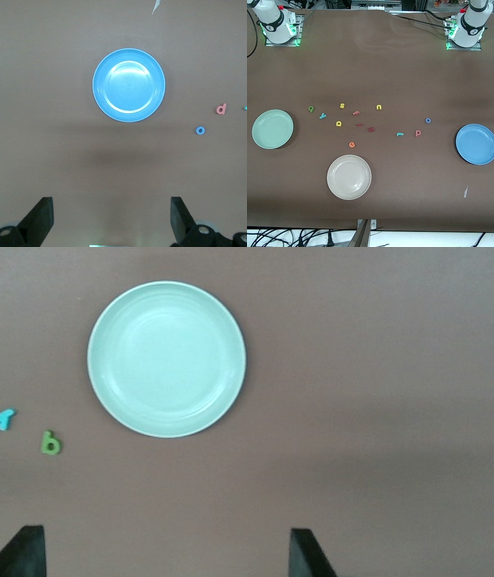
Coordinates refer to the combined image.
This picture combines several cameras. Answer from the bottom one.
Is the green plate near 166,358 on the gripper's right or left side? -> left
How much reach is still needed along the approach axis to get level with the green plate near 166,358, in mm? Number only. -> 390
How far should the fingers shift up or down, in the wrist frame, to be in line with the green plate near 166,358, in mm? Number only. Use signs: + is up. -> 50
